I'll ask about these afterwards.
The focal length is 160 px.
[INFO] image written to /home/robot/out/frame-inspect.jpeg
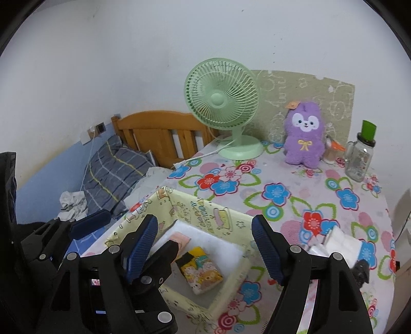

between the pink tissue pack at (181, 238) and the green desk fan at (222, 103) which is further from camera The green desk fan.
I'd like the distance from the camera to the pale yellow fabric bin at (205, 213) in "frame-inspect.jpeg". Depth: 260 mm.
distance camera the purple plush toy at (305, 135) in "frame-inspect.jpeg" Maybe 397 mm.
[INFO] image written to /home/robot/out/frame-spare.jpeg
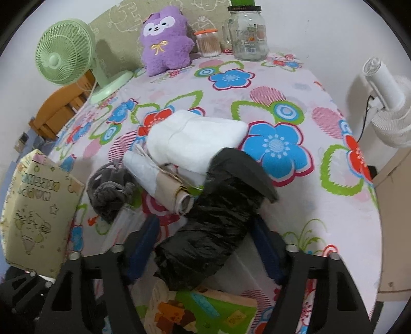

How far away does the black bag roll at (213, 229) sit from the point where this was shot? Estimated at 97 mm.
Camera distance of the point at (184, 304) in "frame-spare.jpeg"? Roughly 78 mm from the viewpoint.
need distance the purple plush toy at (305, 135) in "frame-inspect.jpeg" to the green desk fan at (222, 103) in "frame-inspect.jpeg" Looks like 265 mm.
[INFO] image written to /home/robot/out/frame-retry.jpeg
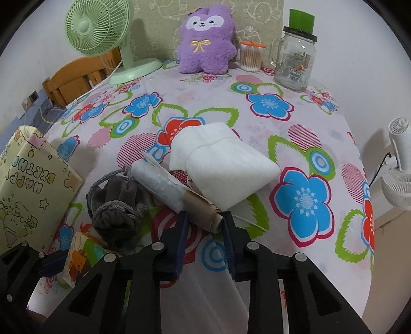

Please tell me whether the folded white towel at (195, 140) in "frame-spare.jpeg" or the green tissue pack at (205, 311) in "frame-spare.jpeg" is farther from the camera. It's the folded white towel.
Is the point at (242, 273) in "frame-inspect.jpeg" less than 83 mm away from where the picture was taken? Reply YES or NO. NO
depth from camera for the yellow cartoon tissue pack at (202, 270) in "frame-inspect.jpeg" Around 212 mm.
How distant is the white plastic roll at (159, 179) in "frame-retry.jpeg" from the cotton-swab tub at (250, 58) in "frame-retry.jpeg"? ~361 mm
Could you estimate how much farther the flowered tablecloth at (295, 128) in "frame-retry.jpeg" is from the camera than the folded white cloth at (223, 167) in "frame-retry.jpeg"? 68 mm farther.
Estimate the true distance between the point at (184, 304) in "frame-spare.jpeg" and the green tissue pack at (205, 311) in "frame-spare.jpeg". ~15 mm
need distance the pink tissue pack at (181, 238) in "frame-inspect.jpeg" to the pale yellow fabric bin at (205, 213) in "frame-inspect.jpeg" It's about 84 mm.
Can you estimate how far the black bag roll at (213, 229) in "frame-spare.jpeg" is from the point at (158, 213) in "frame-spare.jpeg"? 67 mm
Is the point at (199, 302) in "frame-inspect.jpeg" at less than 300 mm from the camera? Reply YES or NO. YES
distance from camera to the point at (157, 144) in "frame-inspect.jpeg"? Roughly 980 mm from the viewpoint.
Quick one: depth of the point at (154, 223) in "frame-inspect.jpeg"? I'd estimate 105 mm.
